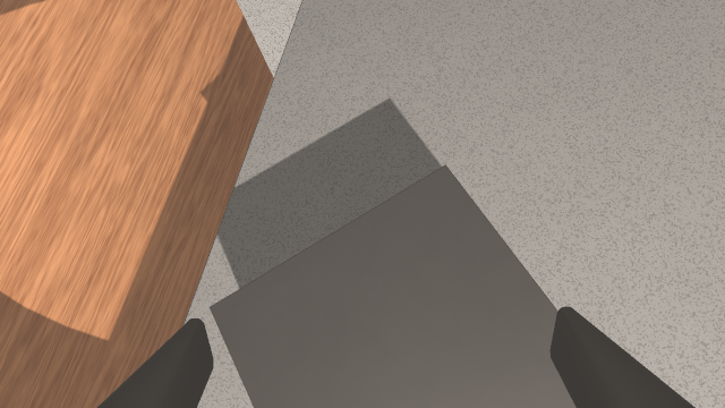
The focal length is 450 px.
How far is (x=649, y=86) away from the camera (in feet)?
1.537

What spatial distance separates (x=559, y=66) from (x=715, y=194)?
7.66 inches

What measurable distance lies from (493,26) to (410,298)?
0.354m

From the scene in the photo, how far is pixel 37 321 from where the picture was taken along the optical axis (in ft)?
2.039

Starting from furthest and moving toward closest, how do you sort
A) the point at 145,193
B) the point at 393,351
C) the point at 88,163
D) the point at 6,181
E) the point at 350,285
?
1. the point at 145,193
2. the point at 88,163
3. the point at 6,181
4. the point at 350,285
5. the point at 393,351

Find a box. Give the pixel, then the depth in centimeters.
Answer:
(398, 315), 31.9 centimeters

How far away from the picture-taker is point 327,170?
1.565 feet

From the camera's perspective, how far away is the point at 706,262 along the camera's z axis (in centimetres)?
40.1

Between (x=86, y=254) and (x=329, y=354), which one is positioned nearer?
(x=329, y=354)

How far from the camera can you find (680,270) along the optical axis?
401mm

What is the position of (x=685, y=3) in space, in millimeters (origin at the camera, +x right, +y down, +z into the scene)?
(358, -221, 499)

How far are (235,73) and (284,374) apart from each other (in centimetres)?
83.5

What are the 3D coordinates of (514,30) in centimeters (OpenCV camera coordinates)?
(17.3, -19.8, 51.3)

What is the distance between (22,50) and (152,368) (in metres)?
0.599

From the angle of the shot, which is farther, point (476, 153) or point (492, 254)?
point (476, 153)

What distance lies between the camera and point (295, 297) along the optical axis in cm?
33.3

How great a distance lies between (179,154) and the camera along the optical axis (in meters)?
0.863

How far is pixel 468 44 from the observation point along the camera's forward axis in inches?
20.22
